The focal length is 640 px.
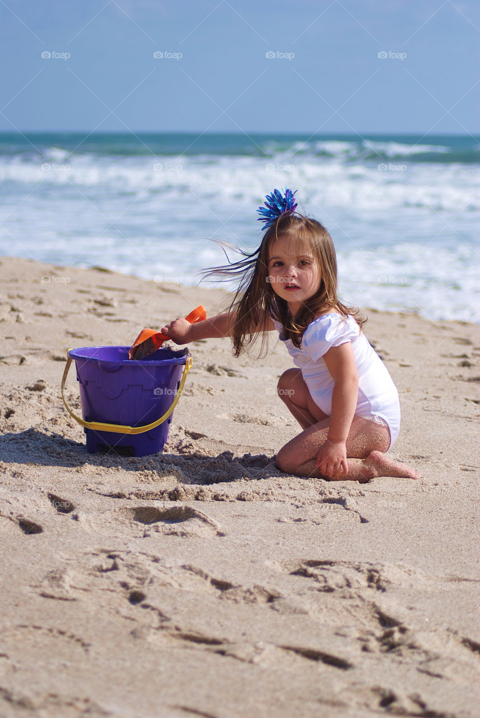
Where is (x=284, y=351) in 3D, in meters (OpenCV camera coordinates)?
(0.30, -0.05, 4.35)

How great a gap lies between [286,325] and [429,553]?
3.20ft

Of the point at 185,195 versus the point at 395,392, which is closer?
the point at 395,392

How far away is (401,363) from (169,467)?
2.30 metres

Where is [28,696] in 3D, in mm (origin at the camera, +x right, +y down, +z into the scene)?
(-369, 588, 1116)

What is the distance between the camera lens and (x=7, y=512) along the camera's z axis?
6.12 ft

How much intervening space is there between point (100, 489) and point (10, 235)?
772 cm

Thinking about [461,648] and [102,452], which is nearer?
[461,648]

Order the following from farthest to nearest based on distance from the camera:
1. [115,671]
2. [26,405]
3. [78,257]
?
[78,257] > [26,405] > [115,671]

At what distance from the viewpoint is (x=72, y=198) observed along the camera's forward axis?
12789 millimetres

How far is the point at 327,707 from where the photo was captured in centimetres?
114

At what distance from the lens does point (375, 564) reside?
165 centimetres

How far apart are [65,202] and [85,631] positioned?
38.6ft

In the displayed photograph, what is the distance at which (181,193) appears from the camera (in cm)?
1362

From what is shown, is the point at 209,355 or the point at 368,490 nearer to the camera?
the point at 368,490

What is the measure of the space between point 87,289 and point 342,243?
4186mm

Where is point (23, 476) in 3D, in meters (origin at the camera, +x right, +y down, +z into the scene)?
(-0.74, 0.40, 2.18)

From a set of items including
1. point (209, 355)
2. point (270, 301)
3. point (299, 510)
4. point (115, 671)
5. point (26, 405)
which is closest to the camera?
point (115, 671)

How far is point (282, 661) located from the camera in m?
1.27

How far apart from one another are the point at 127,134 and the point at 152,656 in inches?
1987

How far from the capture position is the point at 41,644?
1279mm

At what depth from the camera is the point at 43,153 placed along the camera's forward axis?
78.4 feet

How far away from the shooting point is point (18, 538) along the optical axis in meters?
1.74
